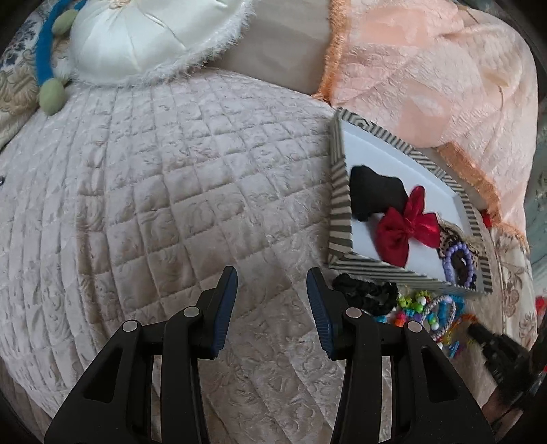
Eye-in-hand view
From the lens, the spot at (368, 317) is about 7.1 cm away.
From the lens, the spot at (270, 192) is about 19.2 cm away.
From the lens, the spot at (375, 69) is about 26.2 cm away.
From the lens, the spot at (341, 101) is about 32.8 cm away.
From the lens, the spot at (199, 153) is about 19.5 cm away.
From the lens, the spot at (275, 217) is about 17.8 cm away.
